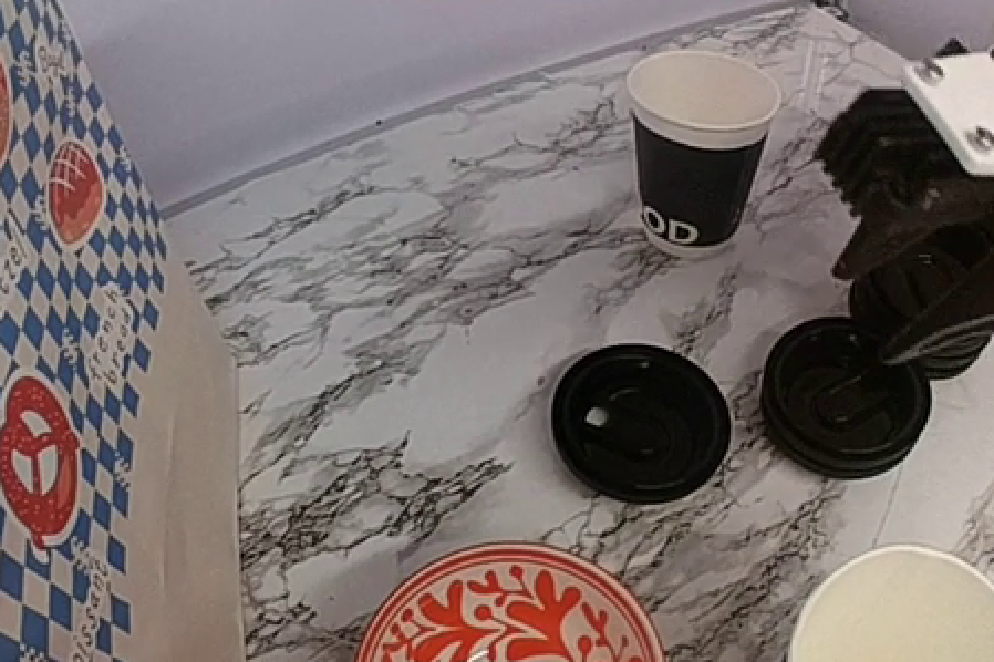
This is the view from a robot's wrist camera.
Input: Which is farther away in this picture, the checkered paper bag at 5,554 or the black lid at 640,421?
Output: The black lid
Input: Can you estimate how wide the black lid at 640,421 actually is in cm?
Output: 8.8 cm
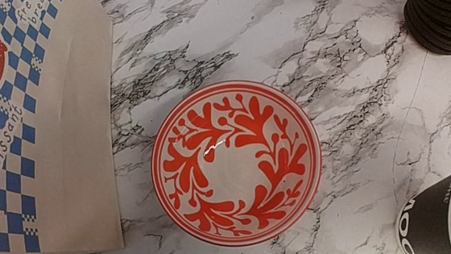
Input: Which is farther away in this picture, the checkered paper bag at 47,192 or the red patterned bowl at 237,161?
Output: The red patterned bowl
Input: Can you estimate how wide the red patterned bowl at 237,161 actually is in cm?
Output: 11.4 cm
